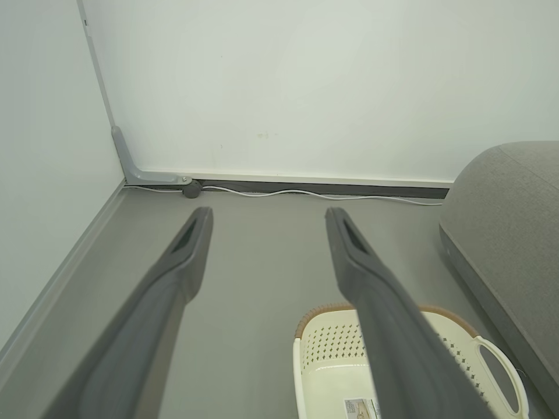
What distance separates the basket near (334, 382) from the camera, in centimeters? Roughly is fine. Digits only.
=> 50
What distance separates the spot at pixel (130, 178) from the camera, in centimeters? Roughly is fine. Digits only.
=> 83
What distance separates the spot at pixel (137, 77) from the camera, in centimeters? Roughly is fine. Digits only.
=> 69
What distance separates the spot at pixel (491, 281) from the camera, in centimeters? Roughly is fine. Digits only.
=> 55
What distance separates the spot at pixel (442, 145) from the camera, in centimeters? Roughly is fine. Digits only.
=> 85
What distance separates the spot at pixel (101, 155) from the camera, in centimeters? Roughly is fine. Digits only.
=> 70
